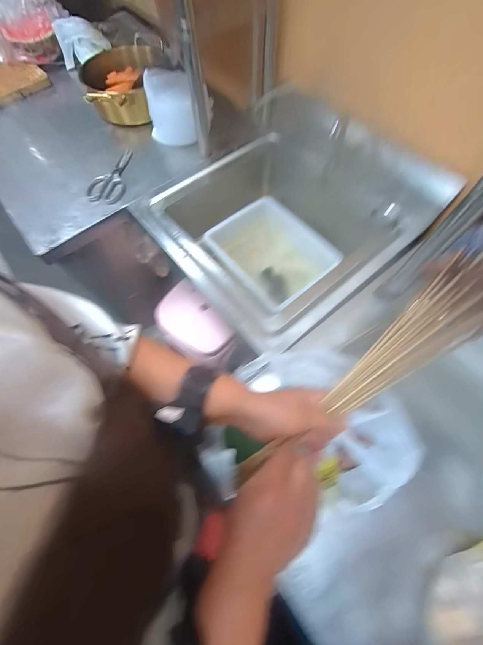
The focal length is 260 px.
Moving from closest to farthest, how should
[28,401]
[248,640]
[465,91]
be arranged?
[28,401] < [248,640] < [465,91]

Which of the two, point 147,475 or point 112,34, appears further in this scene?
point 112,34

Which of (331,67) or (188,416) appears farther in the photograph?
(331,67)

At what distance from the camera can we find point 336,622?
39.0 centimetres

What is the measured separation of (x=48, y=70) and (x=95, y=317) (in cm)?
137.2

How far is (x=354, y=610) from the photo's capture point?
392 mm

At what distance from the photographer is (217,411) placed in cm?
30.4

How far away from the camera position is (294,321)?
596mm

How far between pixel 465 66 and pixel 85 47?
147.6cm

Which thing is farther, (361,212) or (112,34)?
(112,34)

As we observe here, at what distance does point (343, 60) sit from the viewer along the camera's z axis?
37.50 inches

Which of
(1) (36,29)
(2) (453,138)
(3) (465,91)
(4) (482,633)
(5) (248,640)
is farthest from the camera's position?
(2) (453,138)

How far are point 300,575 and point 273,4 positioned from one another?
1296mm

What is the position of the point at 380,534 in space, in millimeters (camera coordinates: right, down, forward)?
(229, 350, 432)

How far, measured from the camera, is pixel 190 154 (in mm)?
826

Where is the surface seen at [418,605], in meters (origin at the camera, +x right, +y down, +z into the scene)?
(0.257, 0.410, 0.380)

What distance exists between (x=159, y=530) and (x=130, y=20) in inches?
67.92

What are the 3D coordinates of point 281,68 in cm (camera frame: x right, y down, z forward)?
(14.1, -89.7, 92.9)

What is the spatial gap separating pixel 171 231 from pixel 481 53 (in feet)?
4.532

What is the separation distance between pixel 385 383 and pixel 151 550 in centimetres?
37.6

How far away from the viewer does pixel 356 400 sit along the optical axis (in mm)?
309

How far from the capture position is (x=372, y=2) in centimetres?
79.0

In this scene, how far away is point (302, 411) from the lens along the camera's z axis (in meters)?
0.287
